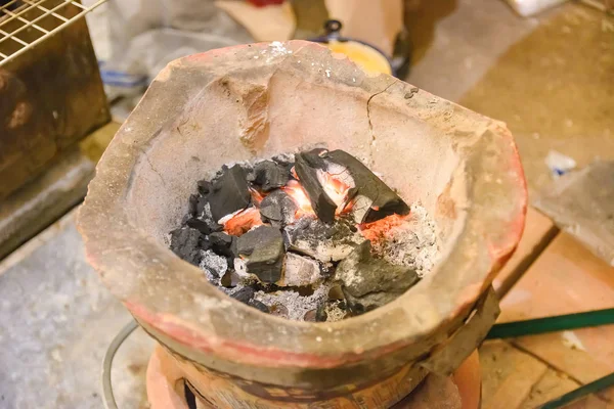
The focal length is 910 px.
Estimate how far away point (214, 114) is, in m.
0.700
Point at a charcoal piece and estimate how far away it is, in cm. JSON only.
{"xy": [368, 189], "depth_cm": 68.4}
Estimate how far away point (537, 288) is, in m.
0.859
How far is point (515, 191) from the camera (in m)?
0.600
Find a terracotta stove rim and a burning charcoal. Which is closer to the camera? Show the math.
Terracotta stove rim: at (198, 335), depth ~ 53.7 cm
Burning charcoal: at (371, 279), depth ~ 62.7 cm
Comparison: 53.7 < 62.7
Answer: terracotta stove rim
